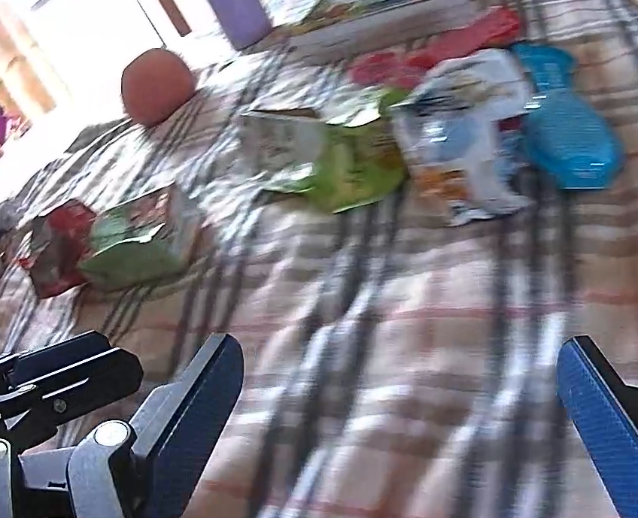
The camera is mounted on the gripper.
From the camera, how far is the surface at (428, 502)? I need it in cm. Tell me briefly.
The distance from the camera to the surface at (428, 502) is 12.2 centimetres.

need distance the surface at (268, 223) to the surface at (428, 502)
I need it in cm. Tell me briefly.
As the crow flies, the surface at (268, 223) to the surface at (428, 502) is 16.5 centimetres.

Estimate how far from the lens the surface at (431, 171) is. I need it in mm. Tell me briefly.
Measured from the camera, the surface at (431, 171) is 169 millimetres away.

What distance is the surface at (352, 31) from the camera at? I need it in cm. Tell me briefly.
The camera is separated from the surface at (352, 31) by 34.2 centimetres.

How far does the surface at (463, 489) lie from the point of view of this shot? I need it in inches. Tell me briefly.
From the viewpoint of this photo, the surface at (463, 489) is 4.7 inches away.

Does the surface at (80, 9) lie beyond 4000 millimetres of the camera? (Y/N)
N.

